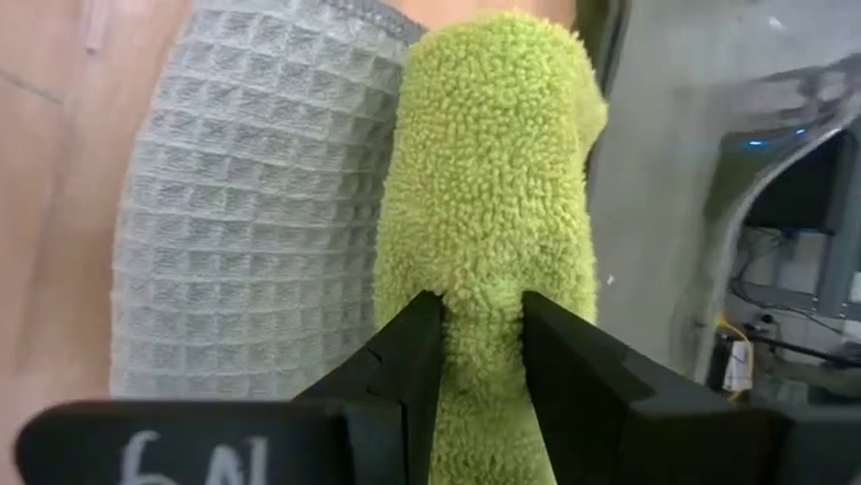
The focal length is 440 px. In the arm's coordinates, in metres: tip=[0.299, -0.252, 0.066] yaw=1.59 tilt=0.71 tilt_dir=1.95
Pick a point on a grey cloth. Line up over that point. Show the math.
Grey cloth: pixel (246, 227)
Spot straight below the gripper: (343, 274)
Offset right in the image: about -0.034 m
Offset up in the image: about 0.019 m
Image right, in the arm's axes = (cos(yaw), sin(yaw)) = (cos(1.59), sin(1.59)) = (-0.019, 1.000)
Image up, in the arm's axes = (-sin(yaw), cos(yaw)) = (-1.000, -0.019)
Move = offset right * image right + offset up * image up = -0.034 * (-0.019, 1.000) + 0.019 * (-1.000, -0.019) = (-0.018, -0.034) m
Target = tip + move = (0.299, -0.252) + (-0.018, -0.034) = (0.281, -0.286) m
Length of the move = sqrt((-0.018)^2 + (-0.034)^2) = 0.038 m
Already lined up (within 0.02 m)? 0.038 >= 0.02, so no
